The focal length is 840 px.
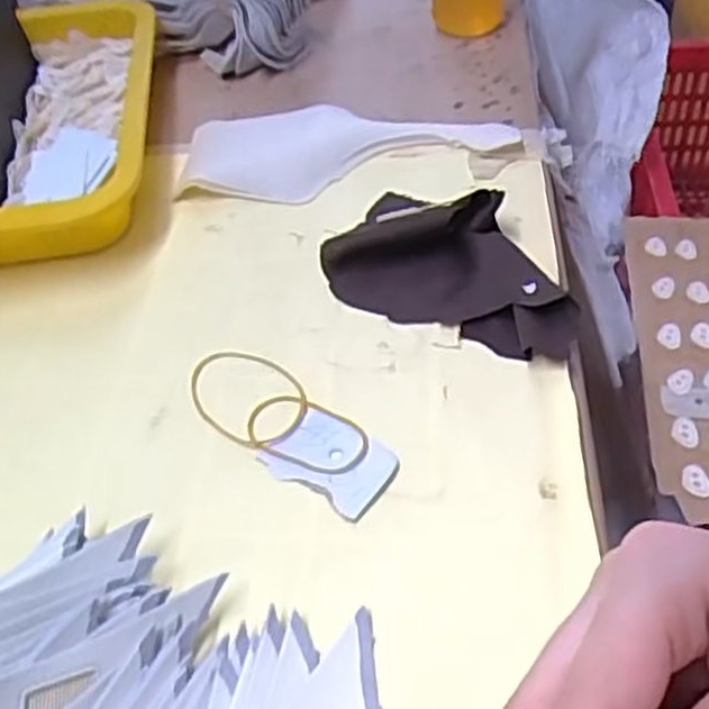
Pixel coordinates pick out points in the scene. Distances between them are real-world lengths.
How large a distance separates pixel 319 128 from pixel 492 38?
0.156 meters

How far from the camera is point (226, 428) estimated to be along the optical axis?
365 millimetres

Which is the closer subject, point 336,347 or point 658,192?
point 336,347

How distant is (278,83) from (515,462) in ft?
1.116

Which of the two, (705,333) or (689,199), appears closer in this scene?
(705,333)

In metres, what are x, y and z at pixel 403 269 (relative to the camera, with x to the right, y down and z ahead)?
(0.025, -0.043, 0.422)

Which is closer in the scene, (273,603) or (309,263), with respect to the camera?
(273,603)

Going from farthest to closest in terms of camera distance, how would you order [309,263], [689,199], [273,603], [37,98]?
1. [689,199]
2. [37,98]
3. [309,263]
4. [273,603]

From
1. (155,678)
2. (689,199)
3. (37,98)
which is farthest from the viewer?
(689,199)

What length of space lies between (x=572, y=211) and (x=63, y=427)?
0.321 metres

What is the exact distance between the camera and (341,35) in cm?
61.2

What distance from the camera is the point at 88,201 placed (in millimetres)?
421

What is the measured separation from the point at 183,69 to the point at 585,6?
43.1 cm

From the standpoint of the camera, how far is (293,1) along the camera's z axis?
1.840 feet

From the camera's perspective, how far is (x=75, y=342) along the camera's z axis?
409 mm

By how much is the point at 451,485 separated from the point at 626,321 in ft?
1.103

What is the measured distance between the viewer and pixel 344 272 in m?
0.420

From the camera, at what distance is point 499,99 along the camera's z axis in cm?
53.0

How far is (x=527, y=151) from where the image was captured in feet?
1.591

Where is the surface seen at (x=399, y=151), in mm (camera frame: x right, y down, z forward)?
(27, -121, 494)

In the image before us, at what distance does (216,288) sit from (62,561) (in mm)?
167

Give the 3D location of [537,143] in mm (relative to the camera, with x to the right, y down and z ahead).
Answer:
(109, -126, 493)

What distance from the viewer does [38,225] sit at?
16.64 inches
